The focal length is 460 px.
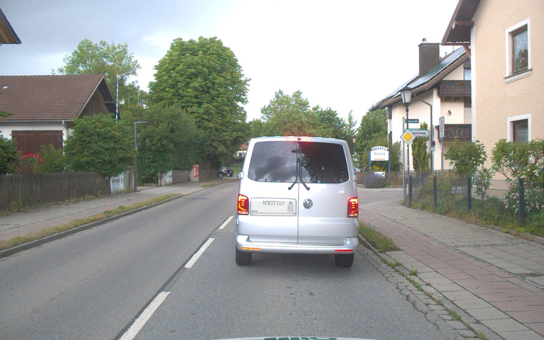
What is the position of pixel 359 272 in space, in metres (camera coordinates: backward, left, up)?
(-6.38, -1.15, -1.40)

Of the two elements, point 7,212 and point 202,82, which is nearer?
point 7,212

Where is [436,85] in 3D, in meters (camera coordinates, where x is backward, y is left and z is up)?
(-34.26, -11.97, 5.80)

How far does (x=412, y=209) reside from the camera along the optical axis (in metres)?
15.5

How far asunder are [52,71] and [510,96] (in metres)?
42.9

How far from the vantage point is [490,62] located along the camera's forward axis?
643 inches

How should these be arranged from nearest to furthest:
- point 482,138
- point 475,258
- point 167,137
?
point 475,258, point 482,138, point 167,137

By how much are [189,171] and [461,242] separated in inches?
1400

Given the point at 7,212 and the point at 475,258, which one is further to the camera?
the point at 7,212

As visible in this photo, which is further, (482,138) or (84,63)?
(84,63)

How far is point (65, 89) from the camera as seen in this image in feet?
125

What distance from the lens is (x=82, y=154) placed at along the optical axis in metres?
20.4

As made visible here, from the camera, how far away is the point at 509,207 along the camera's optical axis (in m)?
10.7

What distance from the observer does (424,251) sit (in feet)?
27.3

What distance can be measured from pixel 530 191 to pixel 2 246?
10.7 m

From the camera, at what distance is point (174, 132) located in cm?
3477

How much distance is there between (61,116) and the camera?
1371 inches

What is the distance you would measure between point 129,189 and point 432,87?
2325 cm

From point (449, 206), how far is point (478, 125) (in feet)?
17.1

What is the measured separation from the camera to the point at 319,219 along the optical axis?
6443 mm

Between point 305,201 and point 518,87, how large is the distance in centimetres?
1147

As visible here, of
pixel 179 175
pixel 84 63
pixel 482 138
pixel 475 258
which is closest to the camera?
pixel 475 258

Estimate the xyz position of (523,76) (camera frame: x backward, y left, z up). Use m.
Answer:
(-14.41, -7.79, 2.73)
